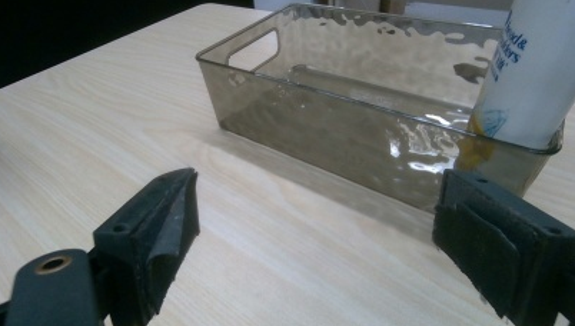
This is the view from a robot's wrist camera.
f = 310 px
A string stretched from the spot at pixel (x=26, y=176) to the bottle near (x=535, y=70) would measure 39.7 cm.
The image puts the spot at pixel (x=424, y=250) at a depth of 20.2 cm.
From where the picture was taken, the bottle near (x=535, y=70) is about 13.5 cm away.
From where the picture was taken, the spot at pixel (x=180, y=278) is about 20.4 cm away.
